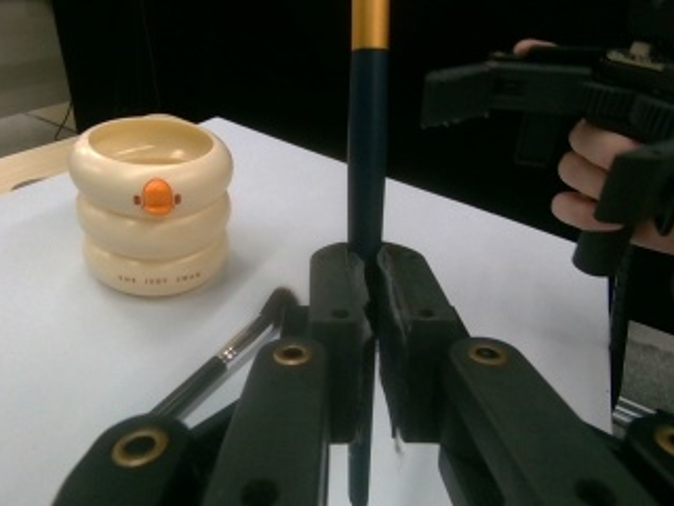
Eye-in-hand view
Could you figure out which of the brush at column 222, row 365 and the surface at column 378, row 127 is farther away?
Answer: The brush at column 222, row 365
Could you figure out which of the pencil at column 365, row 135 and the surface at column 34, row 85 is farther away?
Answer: The surface at column 34, row 85
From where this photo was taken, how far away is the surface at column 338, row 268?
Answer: Roughly 82 mm
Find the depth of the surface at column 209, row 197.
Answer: Roughly 289 mm
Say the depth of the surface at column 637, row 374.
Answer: Roughly 1328 mm
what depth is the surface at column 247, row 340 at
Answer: Roughly 285 mm
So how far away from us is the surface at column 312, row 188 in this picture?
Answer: Roughly 489 mm
